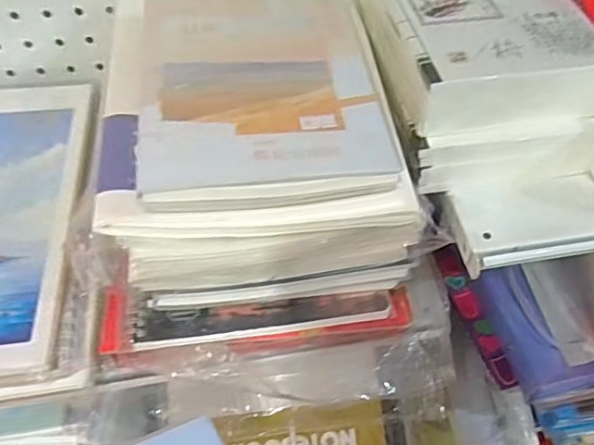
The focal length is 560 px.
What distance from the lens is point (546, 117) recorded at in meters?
0.378

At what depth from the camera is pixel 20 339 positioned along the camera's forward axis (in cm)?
37.6

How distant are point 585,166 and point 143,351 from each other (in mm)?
341

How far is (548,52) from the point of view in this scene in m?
0.374

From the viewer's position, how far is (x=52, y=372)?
1.224ft

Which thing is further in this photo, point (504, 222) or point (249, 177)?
point (504, 222)

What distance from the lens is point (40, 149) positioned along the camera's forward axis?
0.499 meters

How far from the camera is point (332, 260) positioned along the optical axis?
0.389 m

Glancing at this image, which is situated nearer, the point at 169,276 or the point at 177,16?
the point at 169,276

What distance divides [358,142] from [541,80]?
133 millimetres

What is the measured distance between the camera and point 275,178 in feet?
1.080

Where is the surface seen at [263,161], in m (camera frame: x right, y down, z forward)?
(-0.016, -0.032, 0.331)

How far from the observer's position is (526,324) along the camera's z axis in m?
0.538

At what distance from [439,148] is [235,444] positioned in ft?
1.106

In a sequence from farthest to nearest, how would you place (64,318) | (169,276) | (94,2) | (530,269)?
(530,269) > (94,2) > (64,318) > (169,276)

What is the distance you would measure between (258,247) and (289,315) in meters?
0.060

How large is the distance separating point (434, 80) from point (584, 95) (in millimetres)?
110

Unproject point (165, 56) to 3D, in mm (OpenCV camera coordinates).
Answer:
(-80, -102, 397)

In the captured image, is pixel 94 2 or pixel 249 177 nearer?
pixel 249 177

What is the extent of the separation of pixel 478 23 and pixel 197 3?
0.196 m

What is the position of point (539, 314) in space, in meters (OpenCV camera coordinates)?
(0.250, 0.093, 0.542)

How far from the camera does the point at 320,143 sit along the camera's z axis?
1.111ft

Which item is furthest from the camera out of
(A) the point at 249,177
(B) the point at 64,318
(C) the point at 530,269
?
(C) the point at 530,269
